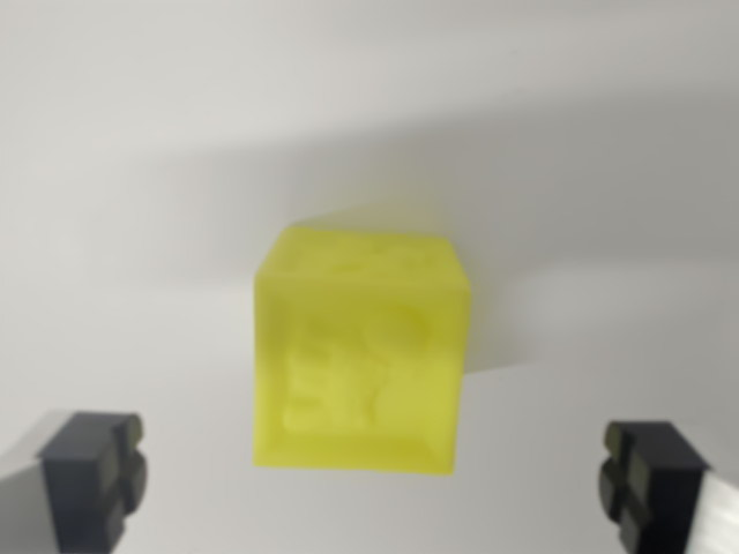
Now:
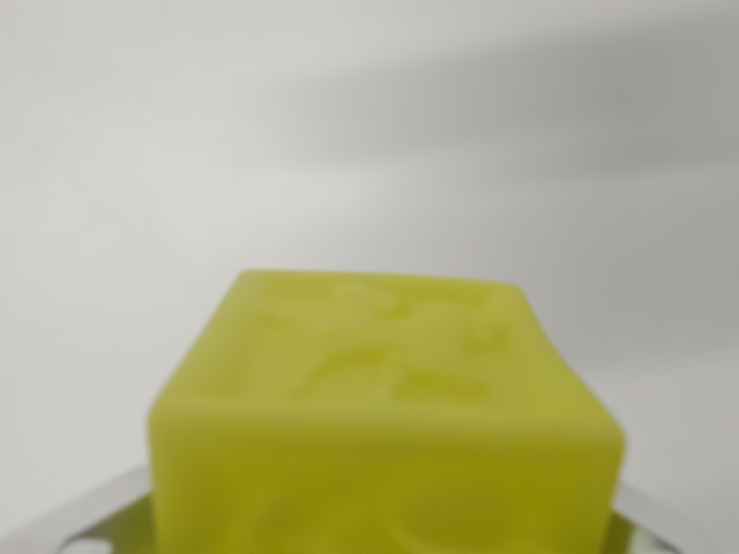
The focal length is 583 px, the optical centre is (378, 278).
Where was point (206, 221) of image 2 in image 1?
[43, 334]
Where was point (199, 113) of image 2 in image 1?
[17, 143]
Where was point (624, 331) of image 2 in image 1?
out of view
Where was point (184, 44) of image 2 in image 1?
out of view
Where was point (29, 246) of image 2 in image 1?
out of view
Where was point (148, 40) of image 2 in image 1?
out of view
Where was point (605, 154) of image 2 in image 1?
out of view
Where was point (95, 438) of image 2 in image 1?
out of view
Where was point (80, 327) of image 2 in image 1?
out of view
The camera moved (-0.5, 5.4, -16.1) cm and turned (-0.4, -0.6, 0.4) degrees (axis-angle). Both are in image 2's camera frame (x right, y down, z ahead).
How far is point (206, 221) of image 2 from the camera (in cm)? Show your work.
Same point in image 1: (43, 334)
Lens distortion: small
With the camera's turn undone = (43, 334) rotated by (0.4, 0.6, -0.4) degrees = (52, 332)
Disparity in x = 52 - 206 = -154 px
Pixels from centre = 52 - 378 = -326 px
Depth = (focal length * move right - pixels from centre * move ahead) / disparity = (583 * (-0.5) - (-326) * (-16.1)) / (-154) = (-291.5 - 5248.6) / (-154) = -5540.1 / (-154) = 36.0 cm
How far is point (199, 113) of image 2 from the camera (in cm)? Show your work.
Same point in image 1: (17, 143)
Lens distortion: small
With the camera's turn undone = (17, 143) rotated by (0.4, 0.6, -0.4) degrees = (24, 142)
Disparity in x = 24 - 199 = -175 px
Pixels from centre = 24 - 378 = -354 px
Depth = (focal length * move right - pixels from centre * move ahead) / disparity = (583 * (-0.5) - (-354) * (-16.1)) / (-175) = (-291.5 - 5699.4) / (-175) = -5990.9 / (-175) = 34.2 cm
